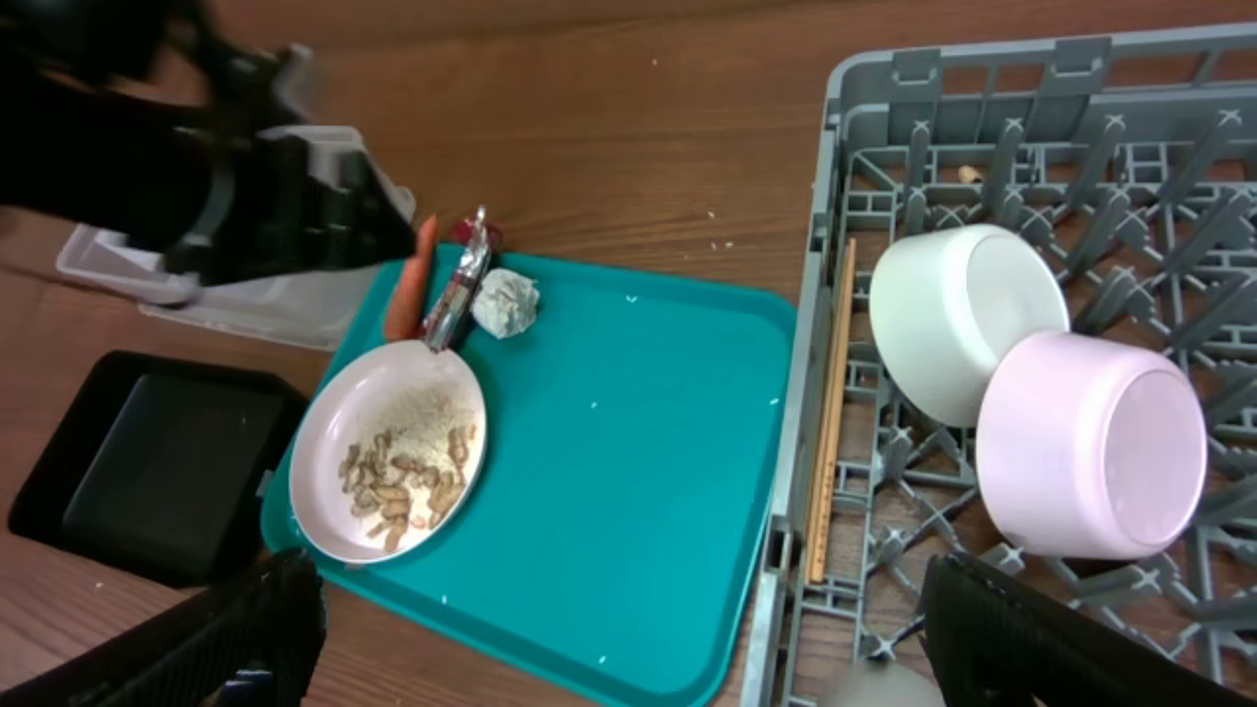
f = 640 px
Compared to 5.1 cm, is the white bowl at (967, 295) wider? Yes or no?
Answer: yes
